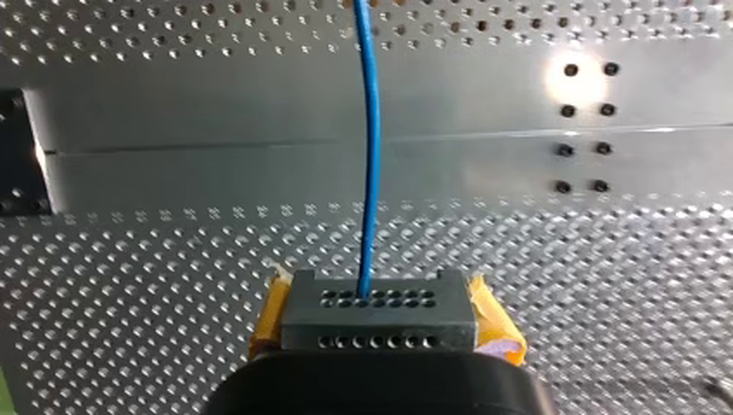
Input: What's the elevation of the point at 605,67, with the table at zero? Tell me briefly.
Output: It's 0.0 cm up.
